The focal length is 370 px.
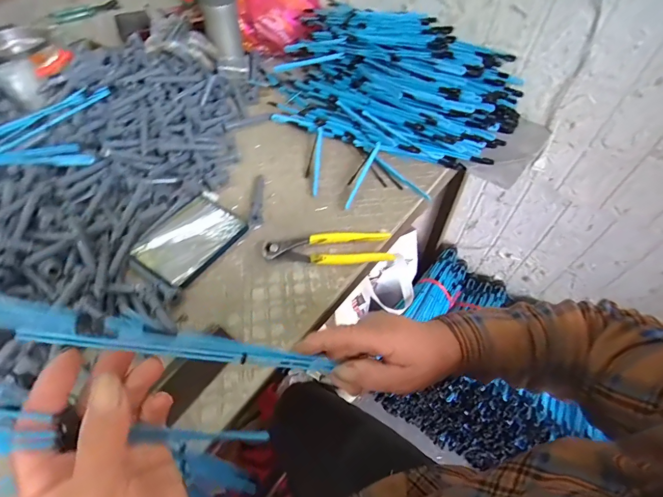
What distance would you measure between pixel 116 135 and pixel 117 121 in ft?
0.087

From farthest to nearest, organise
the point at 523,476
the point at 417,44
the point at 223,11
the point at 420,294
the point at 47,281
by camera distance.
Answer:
the point at 420,294
the point at 223,11
the point at 417,44
the point at 47,281
the point at 523,476

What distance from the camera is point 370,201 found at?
545 mm

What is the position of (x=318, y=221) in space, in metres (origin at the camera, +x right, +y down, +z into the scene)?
(-0.019, -0.039, 0.515)

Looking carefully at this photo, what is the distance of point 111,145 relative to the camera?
0.543m

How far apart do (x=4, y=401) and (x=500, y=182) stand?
605mm

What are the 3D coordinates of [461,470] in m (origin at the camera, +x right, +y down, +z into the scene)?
(0.169, 0.289, 0.474)

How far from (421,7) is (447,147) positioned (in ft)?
0.974

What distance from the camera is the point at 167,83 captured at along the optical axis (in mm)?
637

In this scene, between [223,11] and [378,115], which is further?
[223,11]

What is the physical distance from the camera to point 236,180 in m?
0.561

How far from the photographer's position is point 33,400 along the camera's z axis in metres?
0.196

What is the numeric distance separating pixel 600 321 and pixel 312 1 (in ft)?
2.565

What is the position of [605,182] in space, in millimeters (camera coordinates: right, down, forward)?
(481, -117, 641)

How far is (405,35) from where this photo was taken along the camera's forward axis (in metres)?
0.590

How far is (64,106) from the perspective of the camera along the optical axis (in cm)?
54.1

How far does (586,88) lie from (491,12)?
19.6 cm

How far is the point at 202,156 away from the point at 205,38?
27.3 cm

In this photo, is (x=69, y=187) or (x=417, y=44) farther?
(x=417, y=44)

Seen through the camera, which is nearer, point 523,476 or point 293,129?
point 523,476

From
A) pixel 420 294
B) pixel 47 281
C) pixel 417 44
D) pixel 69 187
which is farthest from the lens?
pixel 420 294

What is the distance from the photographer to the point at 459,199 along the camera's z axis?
867 mm

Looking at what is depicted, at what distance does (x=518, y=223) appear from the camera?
812 millimetres
